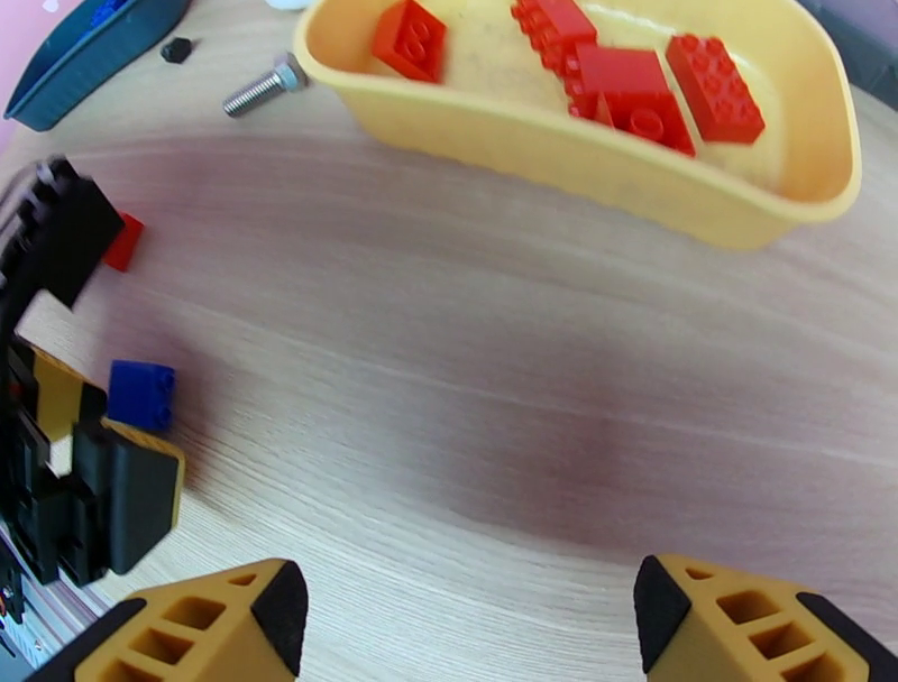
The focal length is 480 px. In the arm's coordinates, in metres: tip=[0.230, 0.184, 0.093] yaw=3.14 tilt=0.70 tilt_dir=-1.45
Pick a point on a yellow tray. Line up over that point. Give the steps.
Yellow tray: pixel (629, 186)
Going straight down, the gripper lands at: (493, 528)
Offset right in the image ≈ 0.055 m
Offset up in the image ≈ 0.121 m
Image right, in the arm's axes = (cos(yaw), sin(yaw)) = (cos(3.14), sin(3.14)) = (-1.000, 0.002)
Image up, in the arm's axes = (-sin(yaw), cos(yaw)) = (-0.002, -1.000)
Move = offset right × image right + offset up × image up = 0.055 × (-1.000, 0.002) + 0.121 × (-0.002, -1.000) = (-0.055, -0.121) m
New position = tip + move = (0.230, 0.184) + (-0.055, -0.121) = (0.175, 0.063) m
Length of the move = √((-0.055)² + (-0.121)²) = 0.133 m
Lined up before moving (within 0.02 m)? 0.133 ≥ 0.02, so no
